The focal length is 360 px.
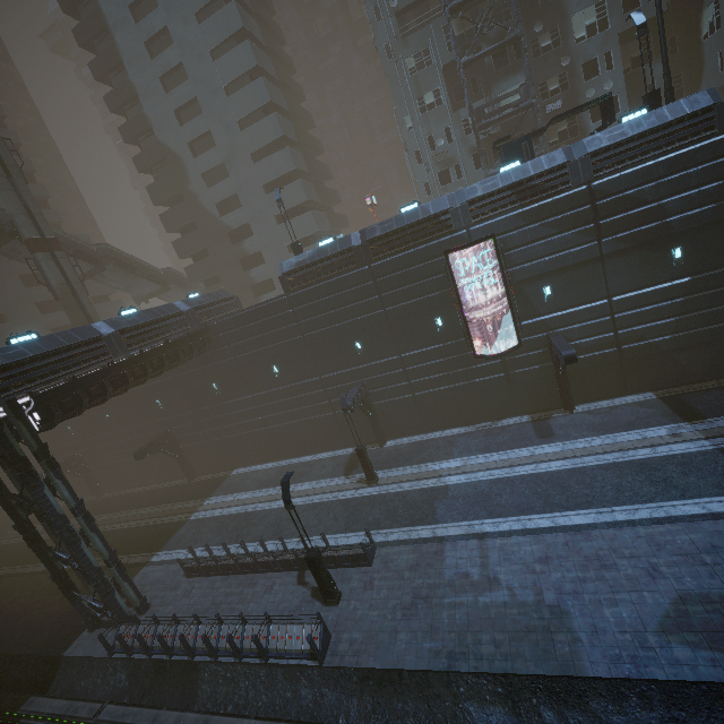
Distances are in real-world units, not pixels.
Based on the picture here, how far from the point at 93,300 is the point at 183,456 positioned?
88.5ft

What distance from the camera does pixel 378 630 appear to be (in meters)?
13.0

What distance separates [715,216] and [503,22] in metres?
21.2

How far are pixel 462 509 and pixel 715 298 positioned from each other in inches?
656

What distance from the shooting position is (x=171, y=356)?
22.9 m

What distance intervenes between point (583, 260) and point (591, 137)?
5954mm

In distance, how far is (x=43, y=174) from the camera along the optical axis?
202ft

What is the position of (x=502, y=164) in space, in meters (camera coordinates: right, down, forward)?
(8.46, -11.85, 21.73)

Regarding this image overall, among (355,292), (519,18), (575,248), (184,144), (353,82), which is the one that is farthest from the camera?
(353,82)

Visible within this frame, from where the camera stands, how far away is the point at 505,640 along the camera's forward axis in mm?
11266

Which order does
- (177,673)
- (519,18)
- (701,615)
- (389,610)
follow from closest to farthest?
(701,615) → (389,610) → (177,673) → (519,18)

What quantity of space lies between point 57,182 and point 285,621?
82.9 meters

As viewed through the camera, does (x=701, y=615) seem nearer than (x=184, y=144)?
Yes

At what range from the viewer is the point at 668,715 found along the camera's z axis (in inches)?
355

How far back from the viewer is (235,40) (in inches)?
1286

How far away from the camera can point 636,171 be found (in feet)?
57.0

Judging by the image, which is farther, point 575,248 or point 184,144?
point 184,144

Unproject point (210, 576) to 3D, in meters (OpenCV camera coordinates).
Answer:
(-7.89, 11.20, 18.91)

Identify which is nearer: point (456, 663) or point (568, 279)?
point (456, 663)

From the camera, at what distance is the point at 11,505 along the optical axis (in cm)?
1642

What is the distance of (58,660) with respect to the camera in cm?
1741

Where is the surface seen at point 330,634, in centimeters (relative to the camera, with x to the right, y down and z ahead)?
(-116, 1016, 1352)

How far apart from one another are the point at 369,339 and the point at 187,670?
60.1ft
